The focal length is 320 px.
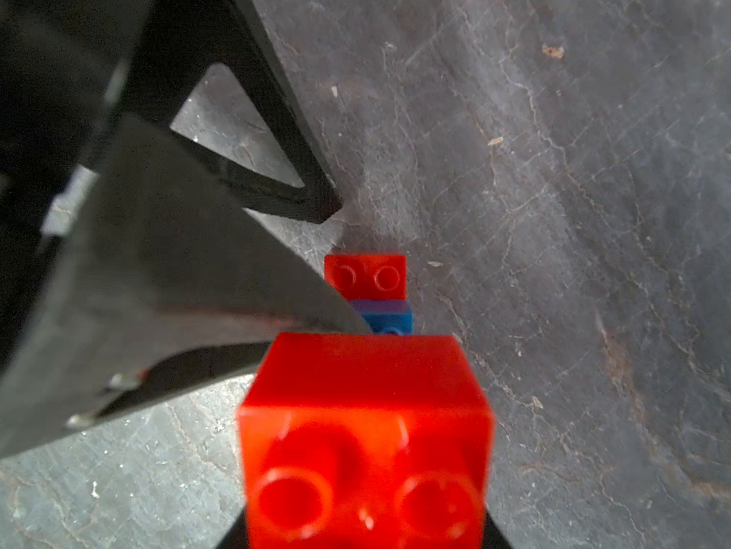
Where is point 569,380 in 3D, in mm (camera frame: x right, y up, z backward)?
(93, -45, -150)

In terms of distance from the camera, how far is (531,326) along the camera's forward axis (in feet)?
0.480

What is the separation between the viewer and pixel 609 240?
14.1 centimetres

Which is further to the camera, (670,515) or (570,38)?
(670,515)

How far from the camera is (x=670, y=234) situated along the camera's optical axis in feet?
0.463

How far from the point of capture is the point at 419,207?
0.139m

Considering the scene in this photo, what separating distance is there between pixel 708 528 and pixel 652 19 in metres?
0.217

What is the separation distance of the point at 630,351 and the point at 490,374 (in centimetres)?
6.3

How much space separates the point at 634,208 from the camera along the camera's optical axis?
0.140 m

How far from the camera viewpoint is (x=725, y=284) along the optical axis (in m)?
0.144

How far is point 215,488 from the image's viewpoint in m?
0.156

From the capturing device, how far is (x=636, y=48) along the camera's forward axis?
13.1 centimetres

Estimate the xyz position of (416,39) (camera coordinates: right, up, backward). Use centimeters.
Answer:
(2.1, 9.0, -13.1)

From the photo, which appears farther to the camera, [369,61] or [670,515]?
[670,515]

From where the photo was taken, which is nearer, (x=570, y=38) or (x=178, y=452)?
(x=570, y=38)

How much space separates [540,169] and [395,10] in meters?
0.086

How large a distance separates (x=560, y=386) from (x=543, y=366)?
0.012 metres

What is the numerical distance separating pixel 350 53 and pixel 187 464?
0.189m

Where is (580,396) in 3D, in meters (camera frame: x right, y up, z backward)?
(0.099, -0.052, -0.151)

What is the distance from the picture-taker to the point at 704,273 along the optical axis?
0.143 meters

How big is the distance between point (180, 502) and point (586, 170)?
23.5cm
